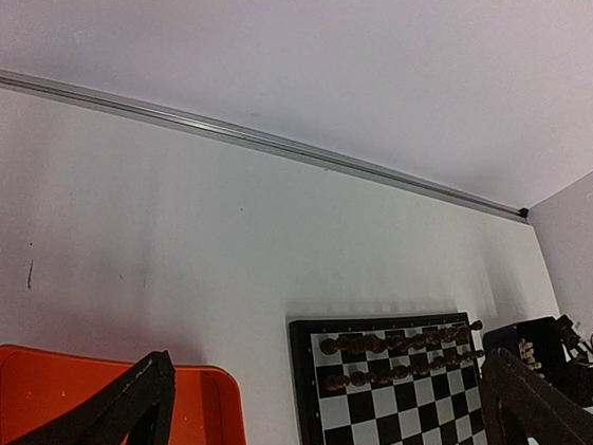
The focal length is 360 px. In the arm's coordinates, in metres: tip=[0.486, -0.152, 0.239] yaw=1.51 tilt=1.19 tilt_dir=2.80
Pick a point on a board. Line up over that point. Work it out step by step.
Board: at (419, 412)
Going straight down, the gripper lands at: (169, 398)
Error right in the image ≈ 0.266 m
Error up in the image ≈ 0.000 m
Image right, in the arm's axes = (cos(yaw), sin(yaw)) = (cos(1.51), sin(1.51)) = (0.061, 0.998)
Image up, in the arm's axes = (-sin(yaw), cos(yaw)) = (-0.998, 0.061)
Move = error right × image right + error up × image up = 0.266 × (0.061, 0.998) + 0.000 × (-0.998, 0.061) = (0.016, 0.265) m
New position = tip + move = (0.486, -0.152) + (0.016, 0.265) = (0.502, 0.113) m
Distance to move = √(0.016² + 0.265²) = 0.265 m
Lined up to begin with (within 0.02 m)? 0.265 ≥ 0.02, so no
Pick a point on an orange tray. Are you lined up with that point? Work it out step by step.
Orange tray: at (43, 384)
Going straight down, the gripper lands at: (169, 398)
Error right in the image ≈ -0.102 m
Error up in the image ≈ -0.016 m (measured in the arm's xy plane; from this camera angle, the point appears above the landing spot)
Image right, in the arm's axes = (cos(yaw), sin(yaw)) = (cos(1.51), sin(1.51)) = (0.061, 0.998)
Image up, in the arm's axes = (-sin(yaw), cos(yaw)) = (-0.998, 0.061)
Move = error right × image right + error up × image up = -0.102 × (0.061, 0.998) + (-0.016) × (-0.998, 0.061) = (0.010, -0.103) m
New position = tip + move = (0.486, -0.152) + (0.010, -0.103) = (0.496, -0.255) m
Distance to move = √(0.010² + (-0.103)²) = 0.103 m
Lined up (within 0.02 m)? 0.103 ≥ 0.02, so no
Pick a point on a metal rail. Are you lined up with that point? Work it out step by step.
Metal rail: at (134, 109)
Going straight down, the gripper lands at: (169, 398)
Error right in the image ≈ -0.112 m
Error up in the image ≈ 0.286 m
Image right, in the arm's axes = (cos(yaw), sin(yaw)) = (cos(1.51), sin(1.51)) = (0.061, 0.998)
Image up, in the arm's axes = (-sin(yaw), cos(yaw)) = (-0.998, 0.061)
Move = error right × image right + error up × image up = -0.112 × (0.061, 0.998) + 0.286 × (-0.998, 0.061) = (-0.292, -0.094) m
New position = tip + move = (0.486, -0.152) + (-0.292, -0.094) = (0.194, -0.246) m
Distance to move = √((-0.292)² + (-0.094)²) = 0.307 m
Lined up (within 0.02 m)? 0.307 ≥ 0.02, so no
